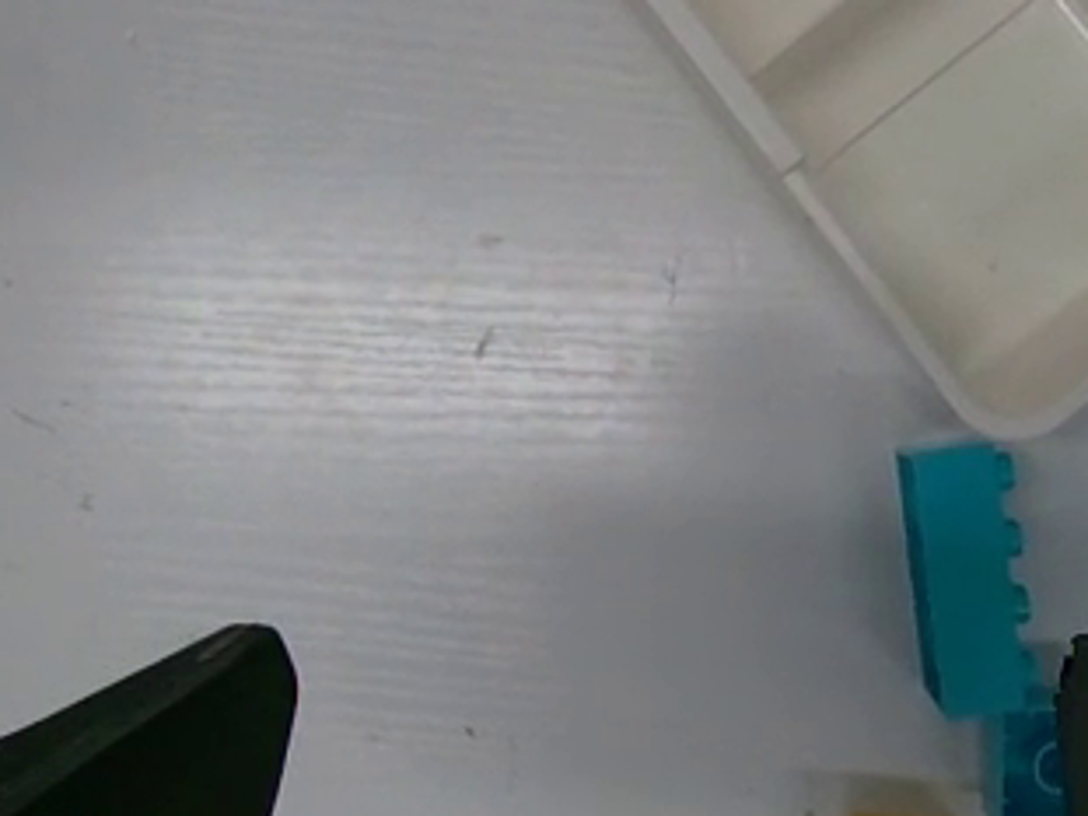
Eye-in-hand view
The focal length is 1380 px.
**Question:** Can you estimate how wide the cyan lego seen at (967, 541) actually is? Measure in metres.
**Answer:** 0.024 metres

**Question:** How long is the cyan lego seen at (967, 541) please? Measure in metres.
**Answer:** 0.064 metres

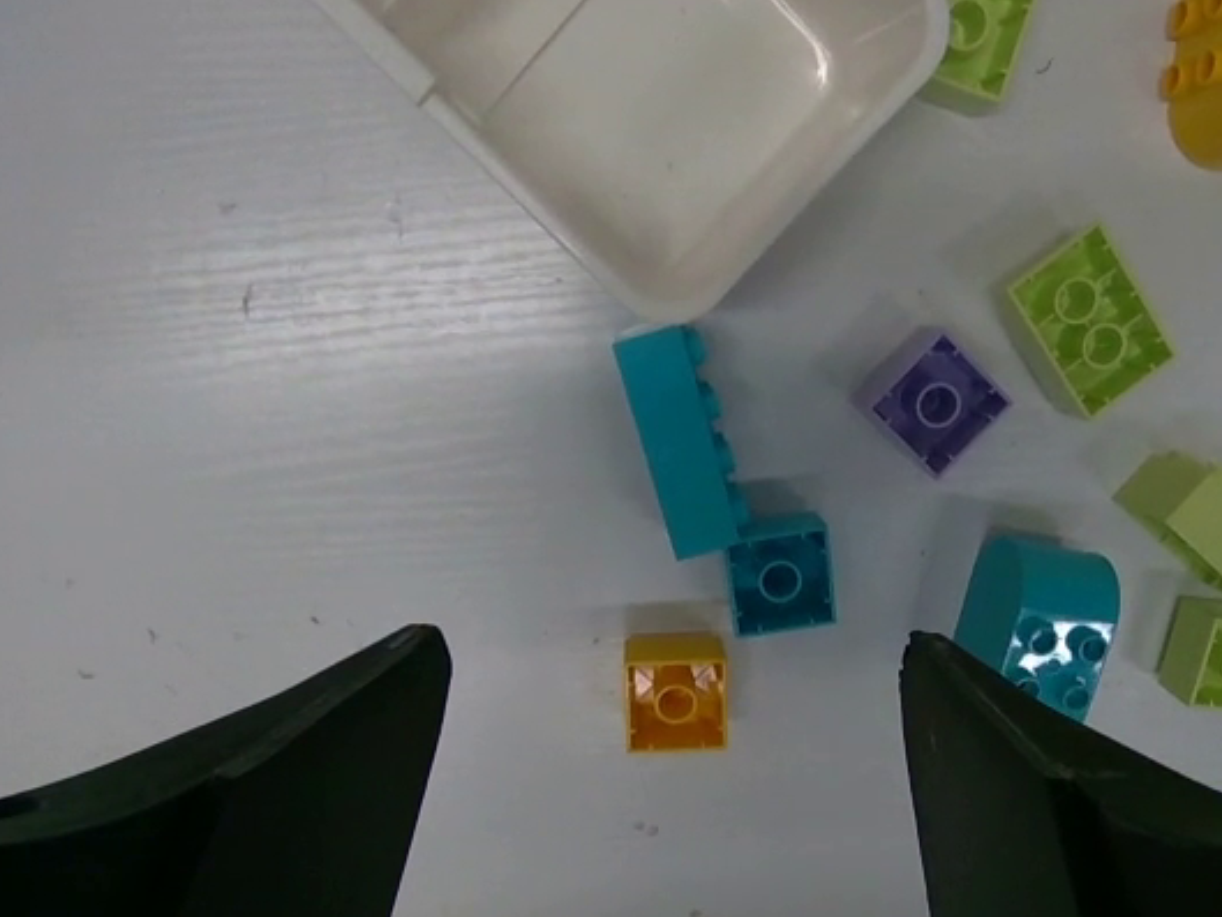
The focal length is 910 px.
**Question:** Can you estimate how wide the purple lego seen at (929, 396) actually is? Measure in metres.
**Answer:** 0.034 metres

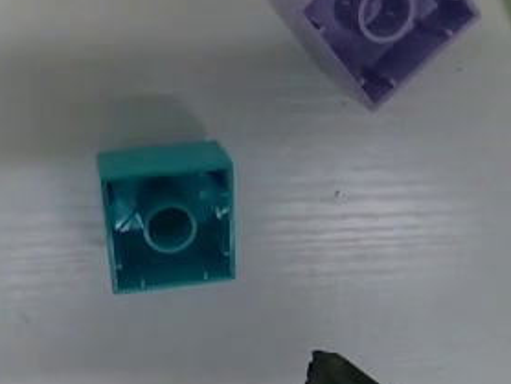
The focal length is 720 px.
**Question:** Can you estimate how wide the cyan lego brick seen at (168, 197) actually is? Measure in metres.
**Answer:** 0.031 metres

